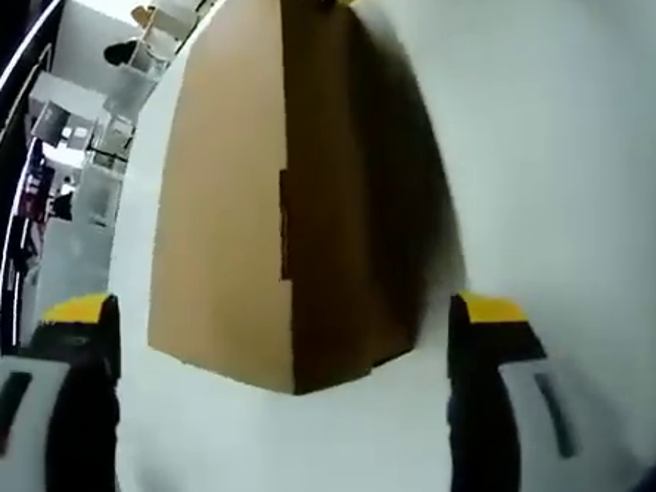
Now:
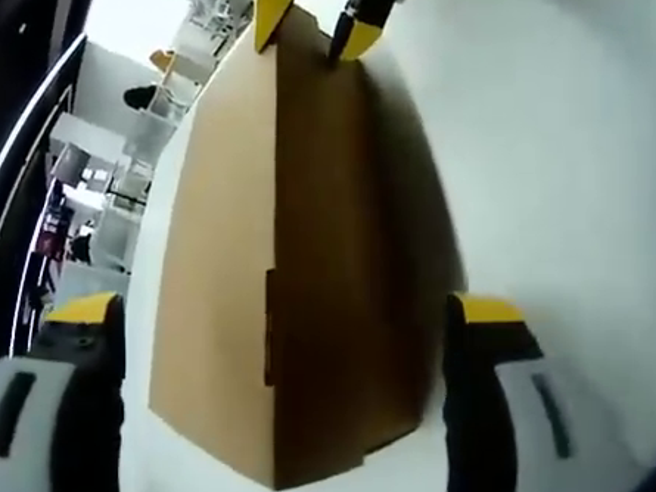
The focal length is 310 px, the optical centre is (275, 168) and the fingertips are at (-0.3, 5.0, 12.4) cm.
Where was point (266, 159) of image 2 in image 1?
[274, 93]
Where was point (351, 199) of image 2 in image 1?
[349, 129]
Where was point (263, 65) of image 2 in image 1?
[266, 4]
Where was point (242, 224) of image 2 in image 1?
[251, 159]
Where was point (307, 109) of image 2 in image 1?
[309, 43]
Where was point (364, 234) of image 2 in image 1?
[362, 163]
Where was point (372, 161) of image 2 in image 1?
[365, 101]
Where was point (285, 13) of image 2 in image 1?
out of view
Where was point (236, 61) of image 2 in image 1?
[234, 3]
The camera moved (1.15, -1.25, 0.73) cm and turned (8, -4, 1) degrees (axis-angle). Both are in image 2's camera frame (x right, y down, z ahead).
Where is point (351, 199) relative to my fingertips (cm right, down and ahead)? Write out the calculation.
Same point in image 1: (349, 129)
Lens distortion: too large to triangulate
Depth: about 15.8 cm
Right of the camera = (x - centre x) * depth / focal length = (351 - 275) * 15.8 / 310 = 3.9 cm
Down from the camera = (y - centre y) * depth / focal length = (199 - 168) * 15.8 / 310 = 1.6 cm
From the fingertips = (right, down, depth) - fingertips = (3.9, 1.6, 15.8) - (-0.3, 5.0, 12.4) = (4.2, -3.4, 3.4) cm
Between the fingers? no
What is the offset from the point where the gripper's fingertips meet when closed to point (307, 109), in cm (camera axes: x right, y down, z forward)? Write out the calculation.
Same point in image 1: (309, 43)
Lens distortion: small
With the camera's turn undone = (309, 43) rotated by (-8, 4, -1) degrees = (327, 89)
Shift in x = 327 - 307 = 20 px
Pixels from centre = 327 - 275 = 52 px
Depth = (focal length * move right - pixels from centre * move ahead) / shift = (310 * 1.15 - 52 * 0.73) / 20 = (356.5 - 37.96) / 20 = 318.54 / 20 = 15.9 cm
Right of the camera = (x - centre x) * depth / focal length = (307 - 275) * 15.9 / 310 = 1.6 cm
Down from the camera = (y - centre y) * depth / focal length = (109 - 168) * 15.9 / 310 = -3.0 cm
From the fingertips = (right, down, depth) - fingertips = (1.6, -3.0, 15.9) - (-0.3, 5.0, 12.4) = (1.9, -8.0, 3.5) cm
Between the fingers? no
